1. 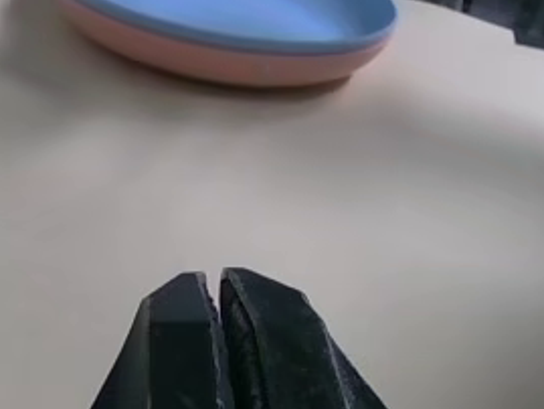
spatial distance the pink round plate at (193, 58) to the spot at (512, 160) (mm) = 155
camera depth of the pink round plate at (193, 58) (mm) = 364
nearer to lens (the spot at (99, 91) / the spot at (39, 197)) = spot at (39, 197)
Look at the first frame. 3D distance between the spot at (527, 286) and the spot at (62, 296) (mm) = 168
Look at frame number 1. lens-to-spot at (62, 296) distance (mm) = 233
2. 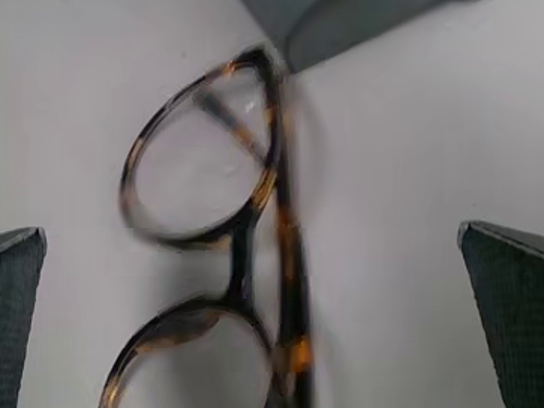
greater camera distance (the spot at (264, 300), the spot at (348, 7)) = spot at (348, 7)
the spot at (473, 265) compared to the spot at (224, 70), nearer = spot at (473, 265)
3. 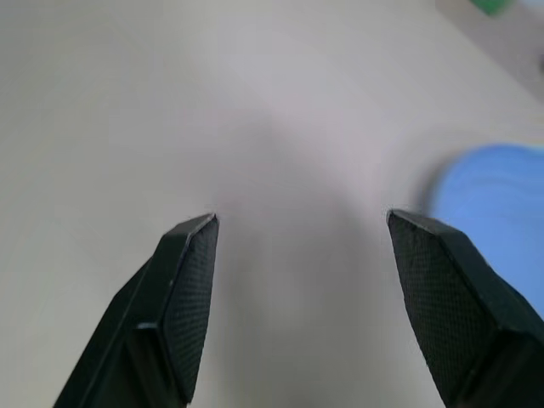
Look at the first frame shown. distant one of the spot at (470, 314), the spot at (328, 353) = spot at (470, 314)
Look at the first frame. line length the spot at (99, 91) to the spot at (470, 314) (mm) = 183
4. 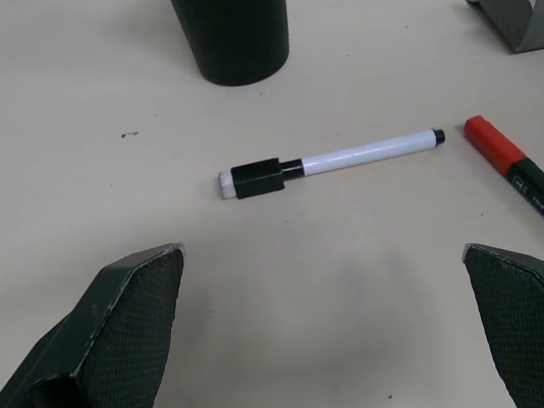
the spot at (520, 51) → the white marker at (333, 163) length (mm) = 135
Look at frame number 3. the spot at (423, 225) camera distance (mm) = 80
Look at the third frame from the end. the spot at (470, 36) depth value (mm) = 185
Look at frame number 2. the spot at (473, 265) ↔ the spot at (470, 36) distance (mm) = 107
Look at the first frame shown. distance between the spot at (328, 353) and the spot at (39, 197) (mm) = 218
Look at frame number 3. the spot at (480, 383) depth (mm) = 61
